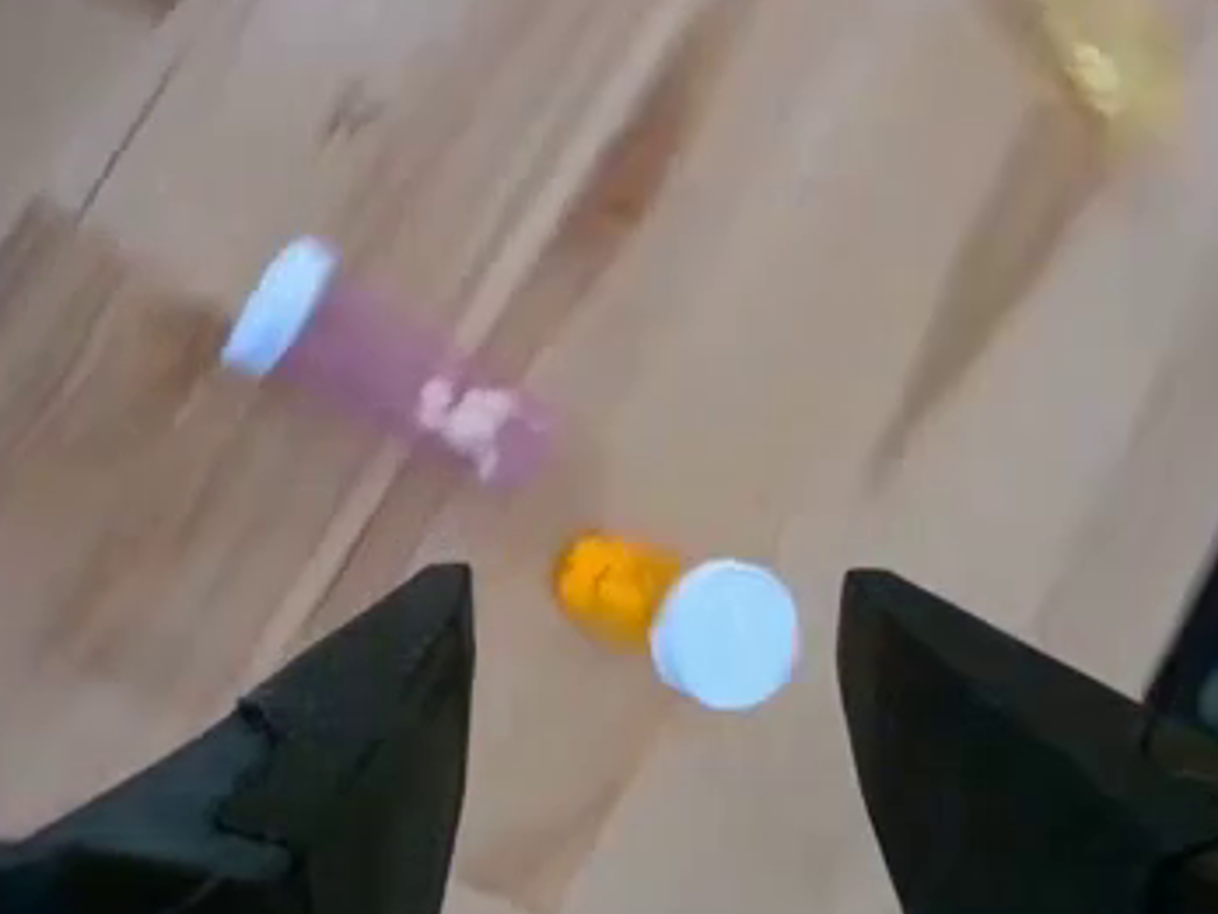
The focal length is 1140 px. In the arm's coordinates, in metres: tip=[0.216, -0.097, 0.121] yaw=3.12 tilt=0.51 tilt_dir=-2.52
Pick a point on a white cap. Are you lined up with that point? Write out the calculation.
White cap: pixel (666, 618)
Where the gripper would land: (355, 487)
Gap right in the image ~ 0.042 m
Gap up in the image ~ -0.020 m
Image right, in the arm's axes = (cos(yaw), sin(yaw)) = (cos(3.12), sin(3.12)) = (-1.000, 0.022)
Image up, in the arm's axes = (-sin(yaw), cos(yaw)) = (-0.022, -1.000)
Move = gap right * image right + gap up * image up = 0.042 * (-1.000, 0.022) + (-0.020) * (-0.022, -1.000) = (-0.042, 0.021) m
Target = tip + move = (0.216, -0.097) + (-0.042, 0.021) = (0.174, -0.076) m
Distance to move = sqrt((-0.042)**2 + 0.021**2) = 0.047 m
Lined up (within 0.02 m)? 0.047 >= 0.02, so no
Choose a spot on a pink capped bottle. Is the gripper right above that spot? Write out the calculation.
Pink capped bottle: pixel (383, 369)
Where the gripper would land: (355, 487)
Gap right in the image ~ 0.006 m
Gap up in the image ~ 0.024 m
Image right, in the arm's axes = (cos(yaw), sin(yaw)) = (cos(3.12), sin(3.12)) = (-1.000, 0.022)
Image up, in the arm's axes = (-sin(yaw), cos(yaw)) = (-0.022, -1.000)
Move = gap right * image right + gap up * image up = 0.006 * (-1.000, 0.022) + 0.024 * (-0.022, -1.000) = (-0.007, -0.024) m
Target = tip + move = (0.216, -0.097) + (-0.007, -0.024) = (0.209, -0.121) m
Distance to move = sqrt((-0.007)**2 + (-0.024)**2) = 0.025 m
Lined up (within 0.02 m)? 0.025 >= 0.02, so no
